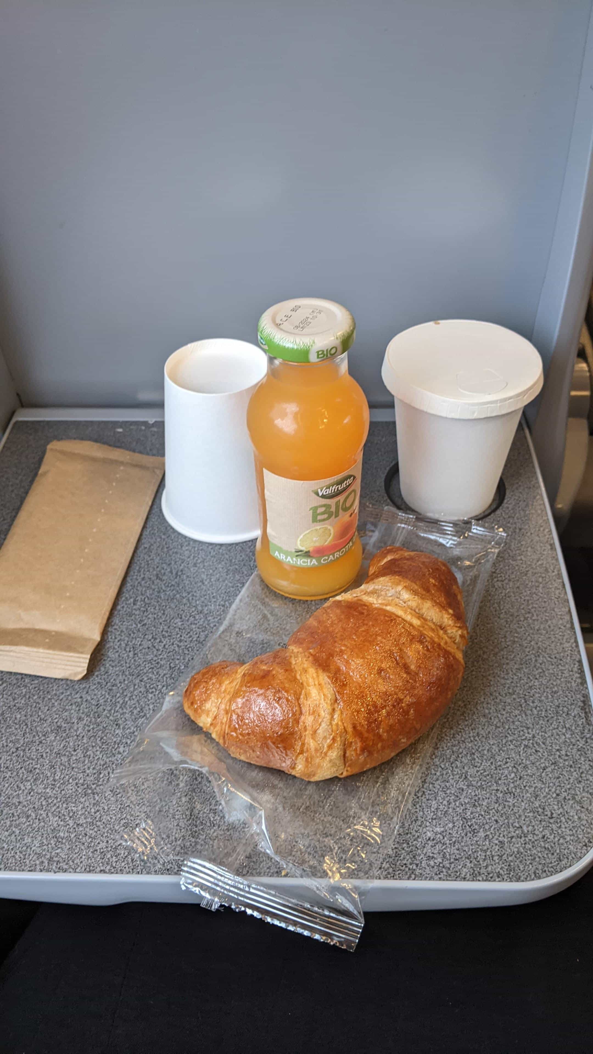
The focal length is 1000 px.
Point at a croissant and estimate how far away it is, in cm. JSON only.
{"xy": [344, 676], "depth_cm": 42.8}
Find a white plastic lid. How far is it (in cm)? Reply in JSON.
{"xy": [461, 369], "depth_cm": 52.0}
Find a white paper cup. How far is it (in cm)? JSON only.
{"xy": [212, 441], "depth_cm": 50.4}
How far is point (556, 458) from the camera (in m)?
0.609
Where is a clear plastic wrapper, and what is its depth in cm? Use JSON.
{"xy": [269, 802], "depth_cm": 43.3}
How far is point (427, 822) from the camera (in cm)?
42.7
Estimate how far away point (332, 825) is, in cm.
42.6
